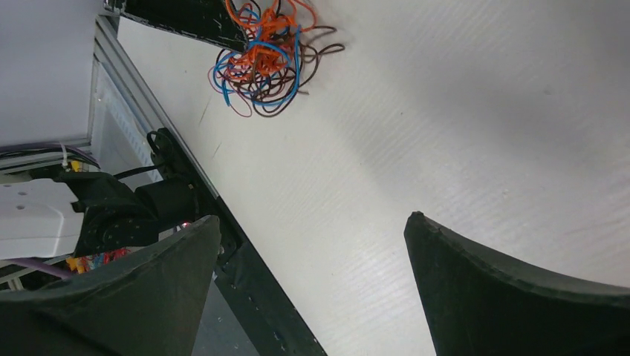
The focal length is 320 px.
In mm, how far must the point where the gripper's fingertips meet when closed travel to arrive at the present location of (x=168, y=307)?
72

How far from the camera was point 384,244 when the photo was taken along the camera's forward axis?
26.4cm

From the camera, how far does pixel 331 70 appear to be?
0.25m

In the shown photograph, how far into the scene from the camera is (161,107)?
433 mm

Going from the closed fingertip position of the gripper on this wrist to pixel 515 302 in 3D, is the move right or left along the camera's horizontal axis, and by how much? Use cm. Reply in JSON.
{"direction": "right", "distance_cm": 4.4}

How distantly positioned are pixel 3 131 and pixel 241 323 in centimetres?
52.0

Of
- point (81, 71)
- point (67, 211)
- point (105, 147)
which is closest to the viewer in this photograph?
point (67, 211)

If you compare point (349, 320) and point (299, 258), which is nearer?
point (349, 320)

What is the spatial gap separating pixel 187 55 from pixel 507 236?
14.16 inches

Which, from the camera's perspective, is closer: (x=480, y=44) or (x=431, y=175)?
(x=480, y=44)

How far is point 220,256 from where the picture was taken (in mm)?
423

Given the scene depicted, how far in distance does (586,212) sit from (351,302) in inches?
7.88

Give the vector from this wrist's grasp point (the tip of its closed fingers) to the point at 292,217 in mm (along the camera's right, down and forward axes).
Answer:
(-22, 19, 176)

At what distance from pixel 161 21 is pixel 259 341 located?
394 mm

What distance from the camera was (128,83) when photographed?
0.47 m

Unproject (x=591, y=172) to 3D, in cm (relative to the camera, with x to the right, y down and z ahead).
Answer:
(14.7, -0.5, 16.9)

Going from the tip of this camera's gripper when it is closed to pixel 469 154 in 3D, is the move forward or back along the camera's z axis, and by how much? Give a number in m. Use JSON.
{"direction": "forward", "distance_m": 0.056}

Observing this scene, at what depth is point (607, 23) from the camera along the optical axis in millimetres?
152

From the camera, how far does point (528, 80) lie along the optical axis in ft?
0.58

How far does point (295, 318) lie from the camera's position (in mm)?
370

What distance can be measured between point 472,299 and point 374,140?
0.557ft

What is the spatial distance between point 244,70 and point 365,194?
14.7 centimetres

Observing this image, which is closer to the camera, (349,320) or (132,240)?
(349,320)

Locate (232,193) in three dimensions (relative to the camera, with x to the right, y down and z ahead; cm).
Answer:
(-9.9, 1.5, 37.9)

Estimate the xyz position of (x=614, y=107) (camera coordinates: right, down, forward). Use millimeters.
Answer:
(148, -36, 158)

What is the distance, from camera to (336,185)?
0.28 meters

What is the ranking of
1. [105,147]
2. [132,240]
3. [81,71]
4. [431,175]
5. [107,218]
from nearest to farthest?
[431,175], [107,218], [132,240], [81,71], [105,147]
